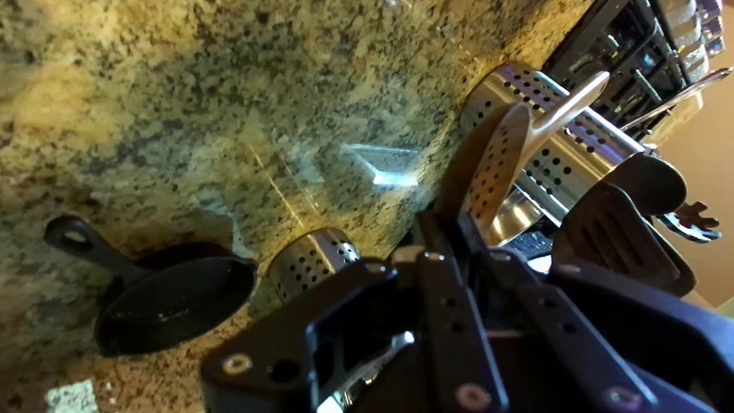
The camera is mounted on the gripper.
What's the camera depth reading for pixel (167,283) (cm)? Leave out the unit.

41.0

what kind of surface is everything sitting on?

A shiny, speckled stone countertop that looks like granite.

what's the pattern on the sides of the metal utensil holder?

It has rows of small round holes punched in it.

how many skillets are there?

There is one skillet.

